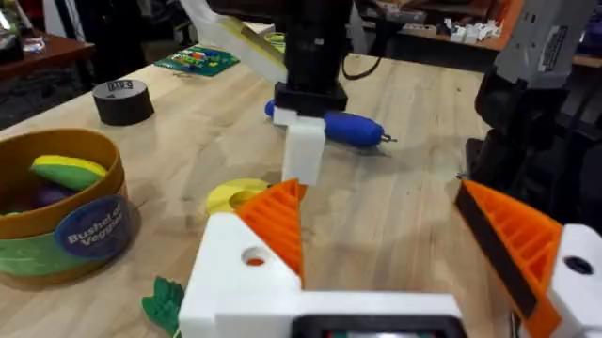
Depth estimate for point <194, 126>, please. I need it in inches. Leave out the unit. 22.8
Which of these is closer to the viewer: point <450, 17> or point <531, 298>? point <531, 298>
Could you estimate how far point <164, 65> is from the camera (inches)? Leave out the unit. 32.0
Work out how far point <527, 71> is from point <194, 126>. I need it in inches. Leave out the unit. 18.6
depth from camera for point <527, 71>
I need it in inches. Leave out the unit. 14.1
